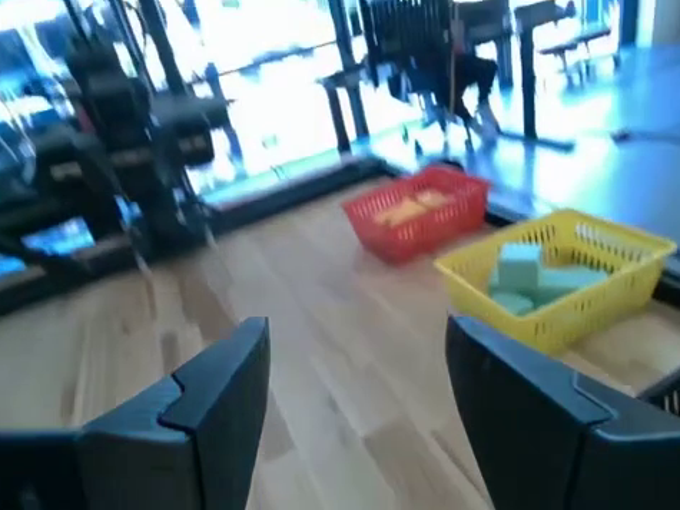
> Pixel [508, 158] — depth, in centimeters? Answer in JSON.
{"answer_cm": 318.2}
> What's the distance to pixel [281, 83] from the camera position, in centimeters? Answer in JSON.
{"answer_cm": 352.8}
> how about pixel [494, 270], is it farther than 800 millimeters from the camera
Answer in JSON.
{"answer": false}
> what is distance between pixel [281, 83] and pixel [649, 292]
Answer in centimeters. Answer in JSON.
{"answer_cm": 349.0}
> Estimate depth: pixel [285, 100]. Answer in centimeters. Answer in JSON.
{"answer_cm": 358.0}
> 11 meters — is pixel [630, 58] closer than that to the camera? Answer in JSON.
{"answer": true}
